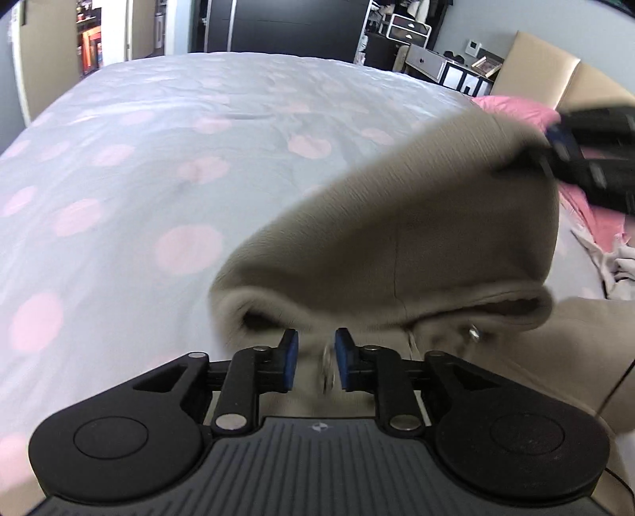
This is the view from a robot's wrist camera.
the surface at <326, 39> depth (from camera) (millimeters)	1622
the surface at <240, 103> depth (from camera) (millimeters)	548
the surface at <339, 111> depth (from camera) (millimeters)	607
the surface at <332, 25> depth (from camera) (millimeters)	1539
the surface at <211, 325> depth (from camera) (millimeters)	241
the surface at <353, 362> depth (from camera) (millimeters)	98
